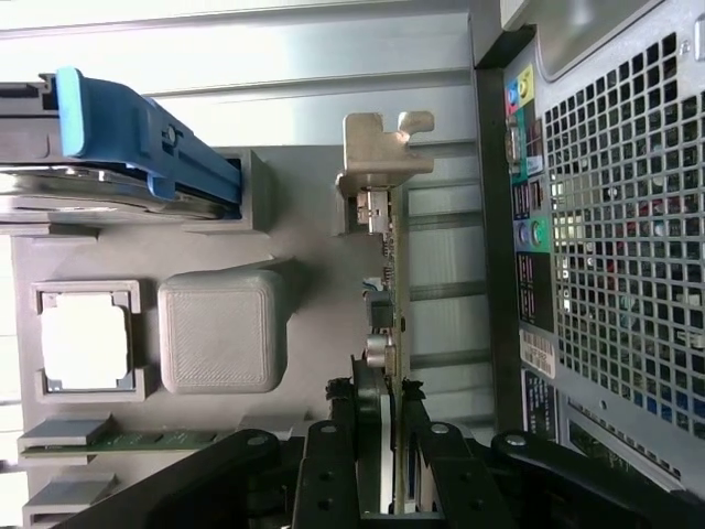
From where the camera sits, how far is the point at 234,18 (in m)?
0.237

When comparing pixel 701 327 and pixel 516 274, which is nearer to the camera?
pixel 701 327

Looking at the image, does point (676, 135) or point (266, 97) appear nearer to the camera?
point (676, 135)

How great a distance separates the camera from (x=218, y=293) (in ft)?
0.330

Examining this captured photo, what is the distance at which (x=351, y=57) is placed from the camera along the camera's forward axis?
239 mm

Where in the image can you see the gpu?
(390, 289)

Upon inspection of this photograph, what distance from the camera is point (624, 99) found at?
0.136 metres

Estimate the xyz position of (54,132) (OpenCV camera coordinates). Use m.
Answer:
(-0.061, -0.028, 0.088)

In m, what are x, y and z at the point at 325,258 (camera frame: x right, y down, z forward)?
(-0.014, -0.006, 0.240)

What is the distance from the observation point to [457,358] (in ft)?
0.826

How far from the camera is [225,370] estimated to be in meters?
0.102

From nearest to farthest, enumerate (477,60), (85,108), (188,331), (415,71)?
1. (85,108)
2. (188,331)
3. (477,60)
4. (415,71)

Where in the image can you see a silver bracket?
(376, 154)

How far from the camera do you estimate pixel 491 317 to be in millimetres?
234

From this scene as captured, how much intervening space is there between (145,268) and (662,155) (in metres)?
0.234

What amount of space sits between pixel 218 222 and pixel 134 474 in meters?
0.158

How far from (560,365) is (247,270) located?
151 millimetres

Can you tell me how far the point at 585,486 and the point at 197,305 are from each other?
0.090 m

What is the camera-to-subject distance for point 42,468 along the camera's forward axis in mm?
243
